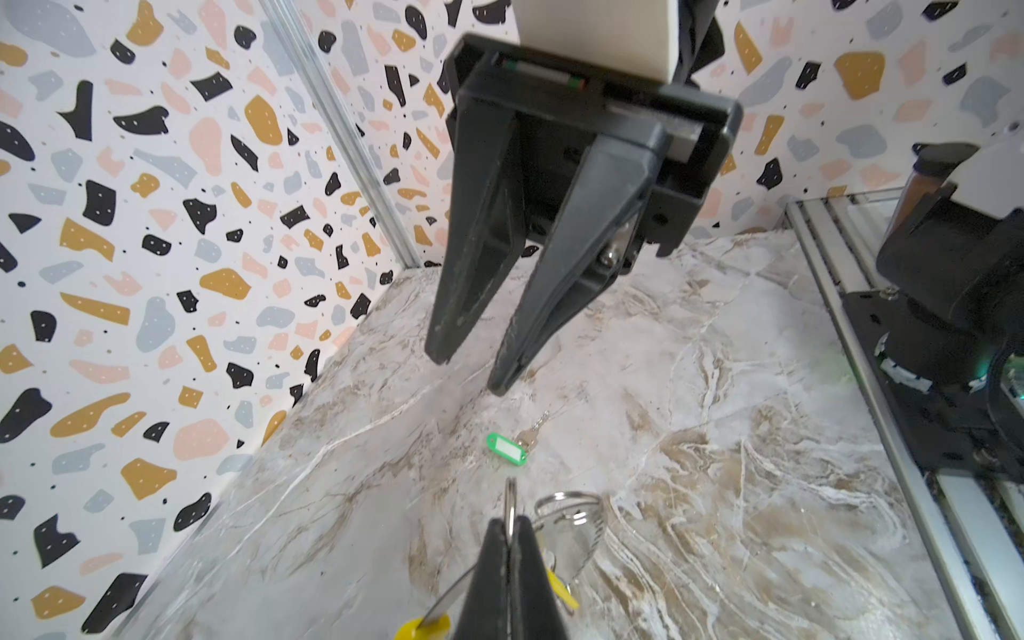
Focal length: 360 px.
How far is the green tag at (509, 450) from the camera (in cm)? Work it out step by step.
True size ≈ 4.8 cm
Endpoints: (486, 438), (526, 460)
Size in the image = √((526 − 486)² + (460 − 438)²) = 46 px
Distance = focal length × true size / size in the image = 360 × 4.8 / 46 = 37.6 cm
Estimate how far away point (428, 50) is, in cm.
56.8
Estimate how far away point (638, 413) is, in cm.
38.5
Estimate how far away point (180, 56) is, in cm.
47.5
